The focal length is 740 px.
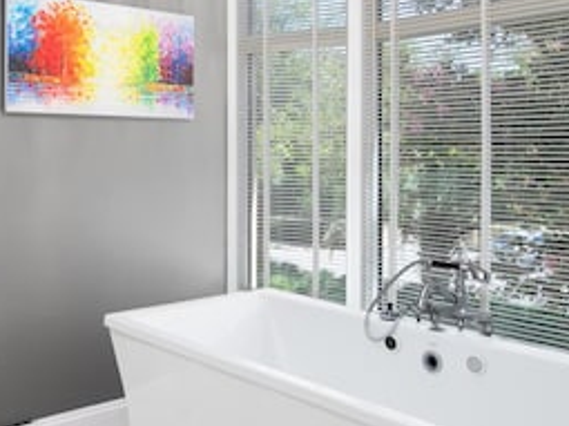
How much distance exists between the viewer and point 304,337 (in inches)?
126

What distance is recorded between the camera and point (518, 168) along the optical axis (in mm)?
2980

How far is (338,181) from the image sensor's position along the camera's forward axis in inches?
137

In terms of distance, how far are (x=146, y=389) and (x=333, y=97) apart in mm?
1580

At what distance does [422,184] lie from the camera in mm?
3240

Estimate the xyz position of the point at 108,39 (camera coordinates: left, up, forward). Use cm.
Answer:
(78, 77, 316)

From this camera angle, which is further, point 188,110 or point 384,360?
point 188,110

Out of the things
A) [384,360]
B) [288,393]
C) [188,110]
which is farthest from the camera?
[188,110]

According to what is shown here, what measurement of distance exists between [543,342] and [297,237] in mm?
1123

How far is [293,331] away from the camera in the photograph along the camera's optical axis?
3.22m

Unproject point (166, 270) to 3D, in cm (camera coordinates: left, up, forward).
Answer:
(57, -28, 355)

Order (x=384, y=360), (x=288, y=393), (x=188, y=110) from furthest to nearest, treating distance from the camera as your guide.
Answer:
1. (x=188, y=110)
2. (x=384, y=360)
3. (x=288, y=393)

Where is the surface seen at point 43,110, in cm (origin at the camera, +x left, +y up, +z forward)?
(100, 43, 294)

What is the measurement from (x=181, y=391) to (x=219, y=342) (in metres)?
0.57

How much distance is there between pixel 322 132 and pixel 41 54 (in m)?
1.34

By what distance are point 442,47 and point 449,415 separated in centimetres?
140

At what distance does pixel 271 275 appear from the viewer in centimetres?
377

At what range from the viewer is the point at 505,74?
2979 millimetres

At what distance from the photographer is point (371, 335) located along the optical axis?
3.01m

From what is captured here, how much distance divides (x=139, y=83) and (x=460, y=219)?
1.47m

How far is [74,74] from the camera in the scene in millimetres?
3048

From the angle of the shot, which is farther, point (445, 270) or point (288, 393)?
point (445, 270)
